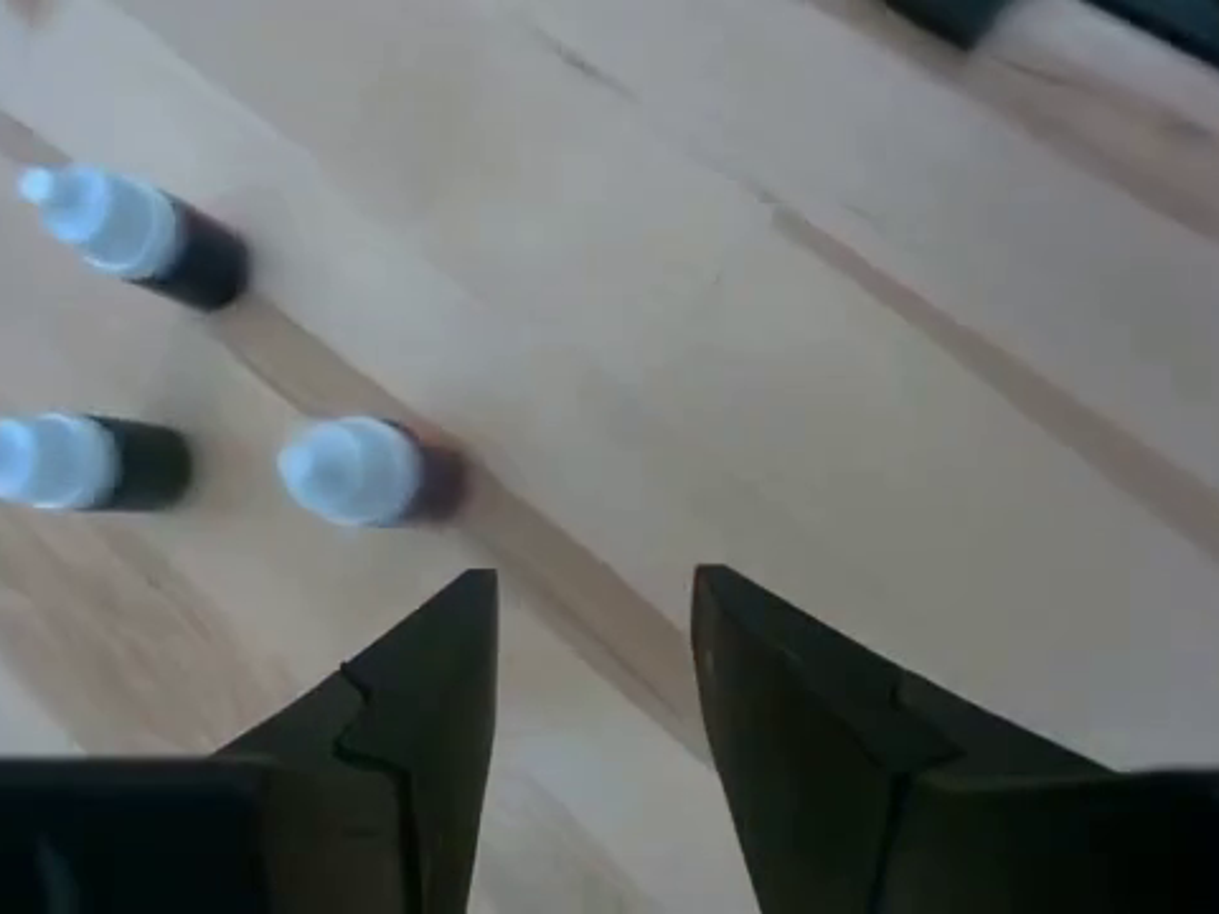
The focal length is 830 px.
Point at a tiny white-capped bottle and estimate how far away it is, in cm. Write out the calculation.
Position in the image: (146, 239)
Edge pixels: (19, 178), (246, 285)
Span in pixels = √((246 − 19)² + (285 − 178)²) = 251 px
Physical span ≈ 4.8 cm
Distance from the camera = focal length × physical span / span in pixels = 830 × 4.8 / 251 = 15.9 cm
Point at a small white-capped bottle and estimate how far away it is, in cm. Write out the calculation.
Position in the image: (54, 460)
Edge pixels: (64, 415), (64, 509)
Span in pixels = 509 − 415 = 94 px
Physical span ≈ 1.7 cm
Distance from the camera = focal length × physical span / span in pixels = 830 × 1.7 / 94 = 15.0 cm
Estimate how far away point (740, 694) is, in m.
0.087
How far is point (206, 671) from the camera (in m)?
0.181
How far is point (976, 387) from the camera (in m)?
0.140
